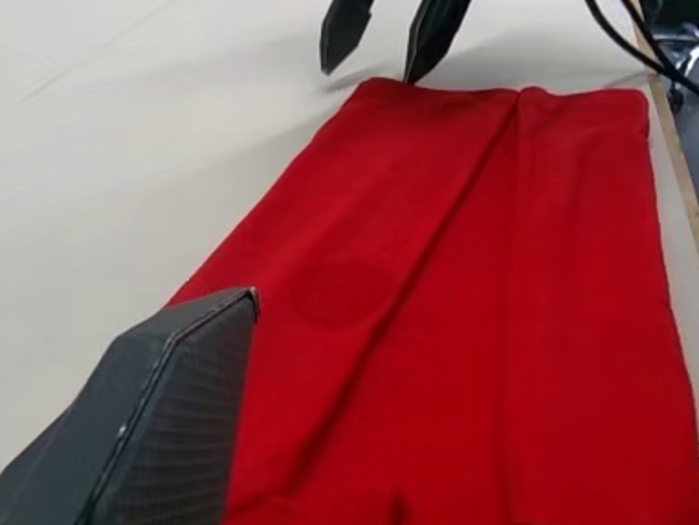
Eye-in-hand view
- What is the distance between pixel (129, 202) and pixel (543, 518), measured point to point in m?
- about 0.252 m
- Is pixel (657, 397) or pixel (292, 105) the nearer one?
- pixel (657, 397)
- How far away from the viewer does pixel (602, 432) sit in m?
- about 0.209 m
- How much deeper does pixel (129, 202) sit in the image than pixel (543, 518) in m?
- about 0.173 m
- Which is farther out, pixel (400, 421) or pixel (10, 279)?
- pixel (10, 279)
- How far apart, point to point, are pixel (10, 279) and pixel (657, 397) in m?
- about 0.256 m
